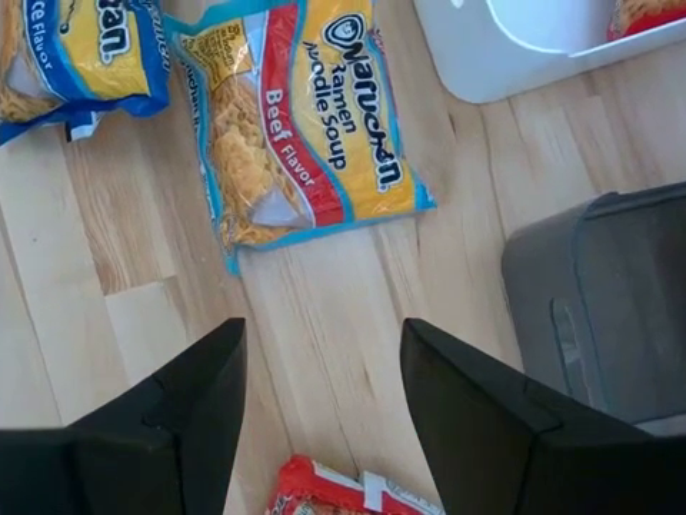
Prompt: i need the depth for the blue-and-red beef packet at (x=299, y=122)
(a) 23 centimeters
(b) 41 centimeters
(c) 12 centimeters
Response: (a) 23 centimeters

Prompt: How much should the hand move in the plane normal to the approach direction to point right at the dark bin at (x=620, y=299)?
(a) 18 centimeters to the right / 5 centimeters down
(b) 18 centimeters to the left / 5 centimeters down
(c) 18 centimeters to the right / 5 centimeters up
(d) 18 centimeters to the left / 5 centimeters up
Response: (a) 18 centimeters to the right / 5 centimeters down

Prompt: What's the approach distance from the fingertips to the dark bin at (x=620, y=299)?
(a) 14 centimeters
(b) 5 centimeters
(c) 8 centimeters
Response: (a) 14 centimeters

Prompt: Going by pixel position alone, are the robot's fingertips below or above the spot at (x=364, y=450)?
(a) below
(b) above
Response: (b) above

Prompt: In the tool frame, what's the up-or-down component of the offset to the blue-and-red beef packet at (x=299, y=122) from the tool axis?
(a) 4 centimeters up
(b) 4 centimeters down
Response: (a) 4 centimeters up

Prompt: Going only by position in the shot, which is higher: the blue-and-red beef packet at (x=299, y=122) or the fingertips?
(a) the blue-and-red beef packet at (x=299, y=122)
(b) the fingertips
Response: (a) the blue-and-red beef packet at (x=299, y=122)

